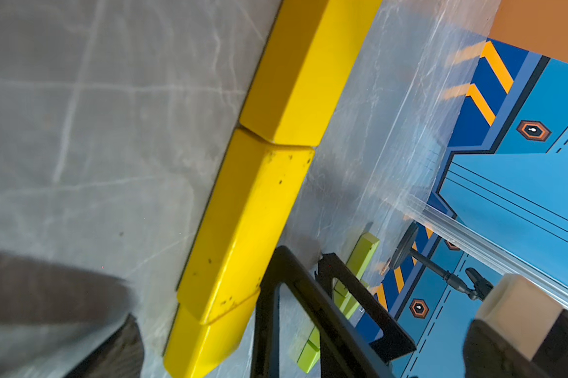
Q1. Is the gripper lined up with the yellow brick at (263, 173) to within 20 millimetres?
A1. No.

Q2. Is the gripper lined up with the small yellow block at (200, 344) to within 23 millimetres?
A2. No.

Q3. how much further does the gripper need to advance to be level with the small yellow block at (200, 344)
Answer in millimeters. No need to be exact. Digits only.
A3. 10

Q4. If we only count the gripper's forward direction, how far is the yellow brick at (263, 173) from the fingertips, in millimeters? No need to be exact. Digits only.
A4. 20

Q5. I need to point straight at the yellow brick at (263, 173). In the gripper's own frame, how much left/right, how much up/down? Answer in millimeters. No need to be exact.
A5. left 13; up 40

